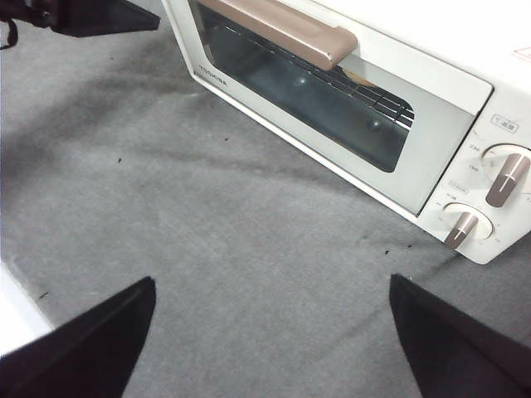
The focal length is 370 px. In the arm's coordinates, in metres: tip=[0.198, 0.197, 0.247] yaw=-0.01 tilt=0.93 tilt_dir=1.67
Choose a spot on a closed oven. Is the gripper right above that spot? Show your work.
Closed oven: at (431, 124)
Going straight down, the gripper lands at: (308, 373)
Error right in the picture ~ 0.091 m
Error up in the picture ~ 0.126 m
Picture right, in the arm's axes = (cos(yaw), sin(yaw)) = (cos(-0.01), sin(-0.01)) = (1.000, -0.010)
Picture up, in the arm's axes = (-sin(yaw), cos(yaw)) = (0.010, 1.000)
Move = error right * picture right + error up * picture up = 0.091 * (1.000, -0.010) + 0.126 * (0.010, 1.000) = (0.092, 0.125) m
Target = tip + move = (0.198, 0.197) + (0.092, 0.125) = (0.290, 0.322) m
Distance to move = sqrt(0.092**2 + 0.125**2) = 0.155 m
Lined up (within 0.02 m)? 0.155 >= 0.02, so no
